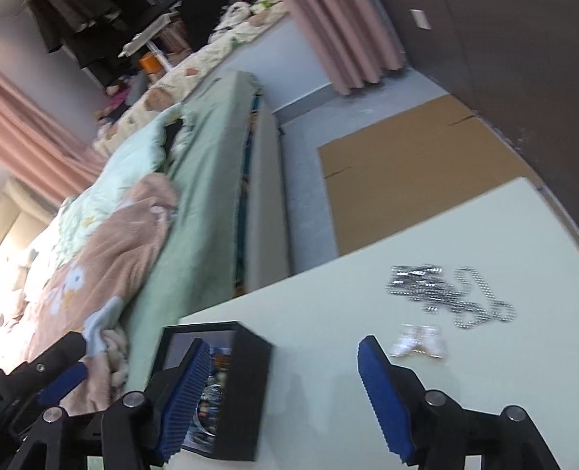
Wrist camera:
**Question:** closest to cam between the point at (345,135) and the point at (435,154)?
**Answer:** point at (435,154)

**Question:** Is the point at (307,72) nearer the camera than the point at (121,223) is?
**Answer:** no

**Question:** Who's farther from the camera here, the point at (482,202) or the point at (324,104)?
**Answer:** point at (324,104)

**Question:** I'd like the distance from the camera to the point at (274,232). I need it in centimeters.
**Answer:** 83.3

